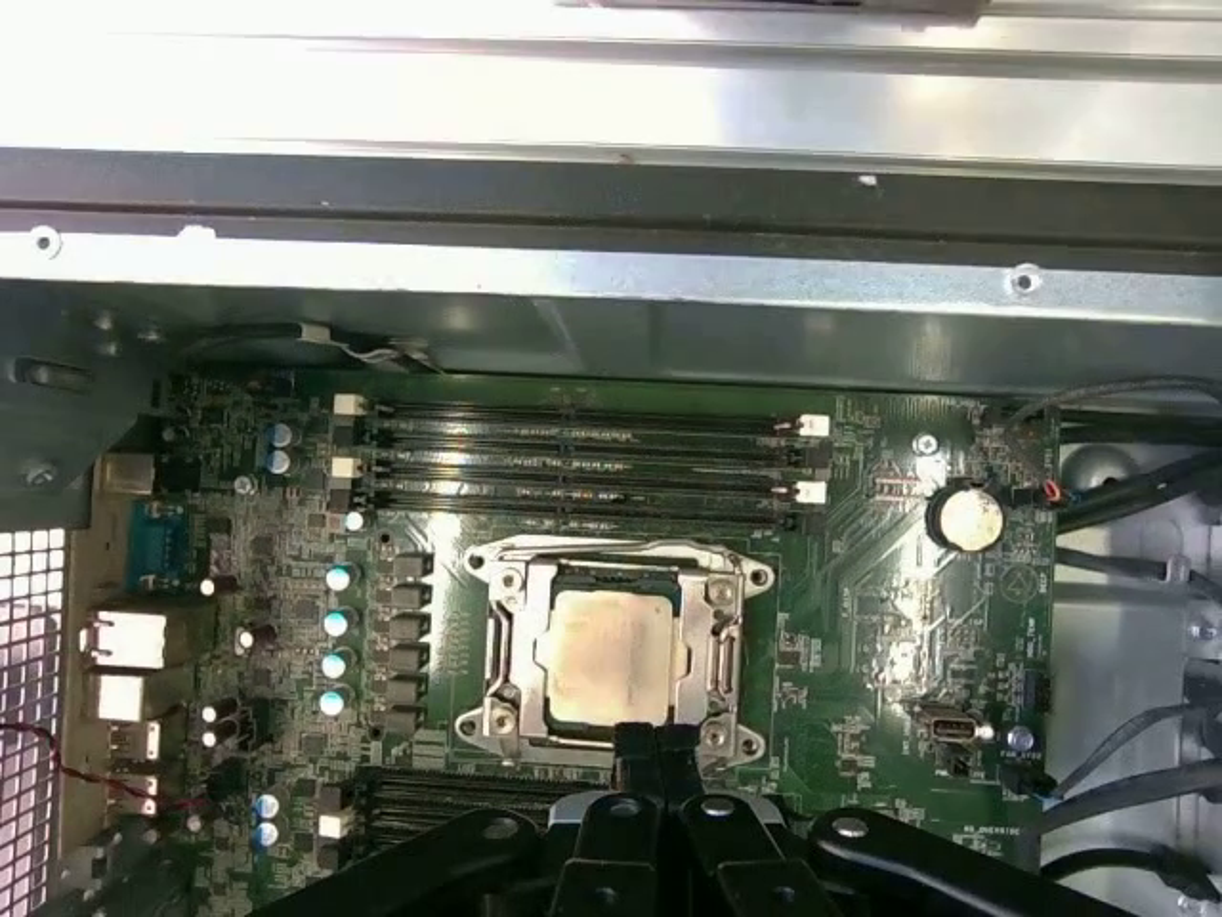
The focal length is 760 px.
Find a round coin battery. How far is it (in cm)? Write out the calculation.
Position in the image: (965, 516)
Edge pixels: (925, 516), (1005, 516)
Apparent span = 1005 - 925 = 80 px
True span ≈ 2.4 cm
Depth = focal length × true span / apparent span = 760 × 2.4 / 80 = 22.8 cm
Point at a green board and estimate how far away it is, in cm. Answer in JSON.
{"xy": [858, 631], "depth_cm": 24.8}
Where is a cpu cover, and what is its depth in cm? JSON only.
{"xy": [724, 660], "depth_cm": 24.4}
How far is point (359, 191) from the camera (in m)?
0.106
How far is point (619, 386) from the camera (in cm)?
25.3
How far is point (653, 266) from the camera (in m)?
0.105
